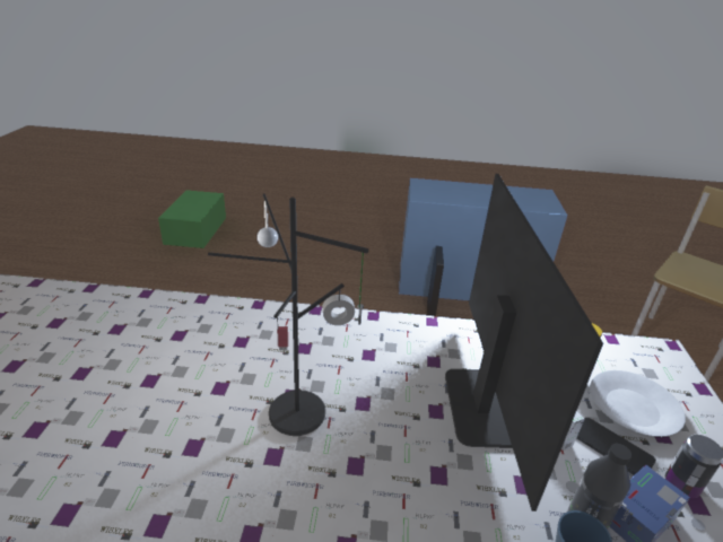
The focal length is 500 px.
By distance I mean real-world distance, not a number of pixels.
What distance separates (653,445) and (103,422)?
1.13 metres

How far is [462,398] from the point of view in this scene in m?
1.11

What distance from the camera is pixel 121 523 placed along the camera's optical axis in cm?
83.9

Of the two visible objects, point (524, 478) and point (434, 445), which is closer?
point (524, 478)

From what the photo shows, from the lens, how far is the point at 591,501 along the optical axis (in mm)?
803

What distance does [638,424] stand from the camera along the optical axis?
1079 millimetres

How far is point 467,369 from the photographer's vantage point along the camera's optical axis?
3.890 feet

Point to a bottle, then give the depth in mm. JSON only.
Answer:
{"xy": [603, 486], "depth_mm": 779}

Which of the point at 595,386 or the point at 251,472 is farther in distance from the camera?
the point at 595,386

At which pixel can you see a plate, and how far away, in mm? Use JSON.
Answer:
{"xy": [637, 402], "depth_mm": 1133}

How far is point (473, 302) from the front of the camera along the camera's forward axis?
125.6 cm

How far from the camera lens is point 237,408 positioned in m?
1.06

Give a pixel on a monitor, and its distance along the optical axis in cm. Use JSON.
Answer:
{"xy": [522, 349], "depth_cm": 89.5}

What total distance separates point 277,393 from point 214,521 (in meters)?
0.30

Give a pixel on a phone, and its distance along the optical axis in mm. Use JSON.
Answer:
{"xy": [603, 439], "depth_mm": 1032}

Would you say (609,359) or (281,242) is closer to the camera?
(281,242)

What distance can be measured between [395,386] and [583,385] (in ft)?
1.75

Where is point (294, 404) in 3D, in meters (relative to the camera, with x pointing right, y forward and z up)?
(-0.142, 1.060, -0.283)

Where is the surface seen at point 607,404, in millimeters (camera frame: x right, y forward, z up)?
(550, 1121, -300)

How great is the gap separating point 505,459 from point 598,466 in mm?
225

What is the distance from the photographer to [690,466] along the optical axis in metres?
0.90
